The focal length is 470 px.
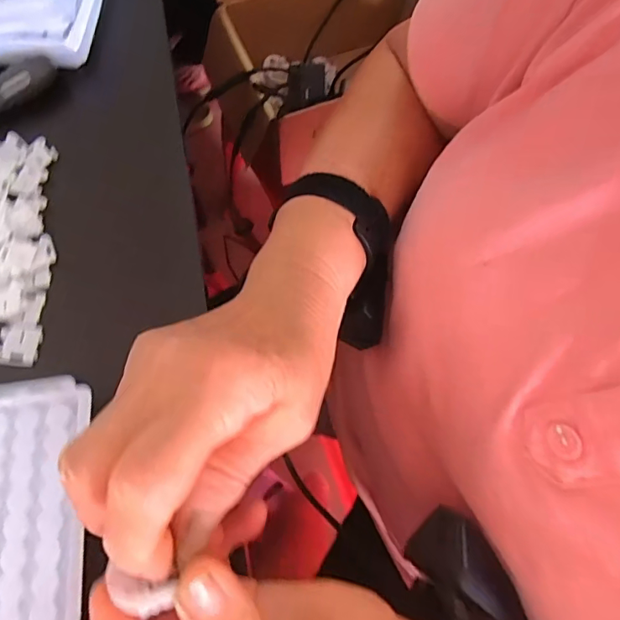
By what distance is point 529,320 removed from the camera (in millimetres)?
206

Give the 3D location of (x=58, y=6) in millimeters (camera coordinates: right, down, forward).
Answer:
(-173, -210, 285)

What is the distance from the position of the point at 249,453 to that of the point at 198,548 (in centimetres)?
3.6

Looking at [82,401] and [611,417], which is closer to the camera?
[611,417]

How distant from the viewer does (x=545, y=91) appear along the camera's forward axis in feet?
0.63

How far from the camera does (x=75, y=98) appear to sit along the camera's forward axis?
33.3cm

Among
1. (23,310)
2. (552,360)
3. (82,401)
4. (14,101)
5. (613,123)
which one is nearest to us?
(613,123)

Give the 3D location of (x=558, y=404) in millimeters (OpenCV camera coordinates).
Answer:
(98, 34, 202)

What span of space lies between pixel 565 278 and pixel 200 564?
0.17 m

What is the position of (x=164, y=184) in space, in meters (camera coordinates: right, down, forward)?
(-0.116, -0.102, 0.358)

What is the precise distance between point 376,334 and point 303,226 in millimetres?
90

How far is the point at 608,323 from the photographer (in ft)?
0.60

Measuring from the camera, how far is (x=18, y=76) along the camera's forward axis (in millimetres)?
295

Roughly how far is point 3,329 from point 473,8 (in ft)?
1.04

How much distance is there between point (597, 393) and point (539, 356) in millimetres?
23

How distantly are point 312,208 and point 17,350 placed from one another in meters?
0.18

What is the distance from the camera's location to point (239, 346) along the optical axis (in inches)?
7.09

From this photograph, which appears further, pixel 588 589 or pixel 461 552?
pixel 461 552

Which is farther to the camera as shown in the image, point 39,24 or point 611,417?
point 39,24

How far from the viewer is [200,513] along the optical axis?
19.0 centimetres

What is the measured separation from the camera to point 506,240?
8.18 inches

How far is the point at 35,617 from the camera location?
22.6cm

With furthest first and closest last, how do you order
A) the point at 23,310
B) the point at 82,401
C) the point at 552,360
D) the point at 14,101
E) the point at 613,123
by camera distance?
the point at 14,101, the point at 23,310, the point at 82,401, the point at 552,360, the point at 613,123
